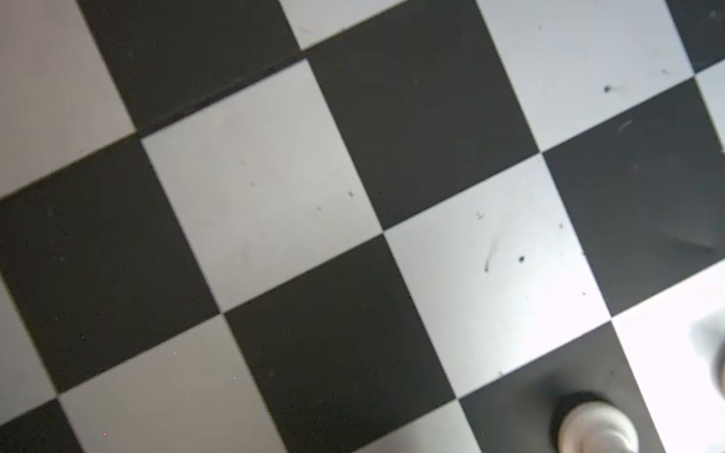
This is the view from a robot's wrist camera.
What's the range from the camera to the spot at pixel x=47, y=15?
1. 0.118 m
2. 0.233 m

1

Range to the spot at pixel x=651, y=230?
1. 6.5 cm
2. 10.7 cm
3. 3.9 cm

2

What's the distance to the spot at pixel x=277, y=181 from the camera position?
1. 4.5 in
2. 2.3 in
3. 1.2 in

1

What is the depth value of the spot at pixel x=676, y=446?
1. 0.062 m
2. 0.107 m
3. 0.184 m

2

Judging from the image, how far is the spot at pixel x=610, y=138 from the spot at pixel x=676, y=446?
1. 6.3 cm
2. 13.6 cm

1

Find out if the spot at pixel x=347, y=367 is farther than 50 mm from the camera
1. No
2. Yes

2

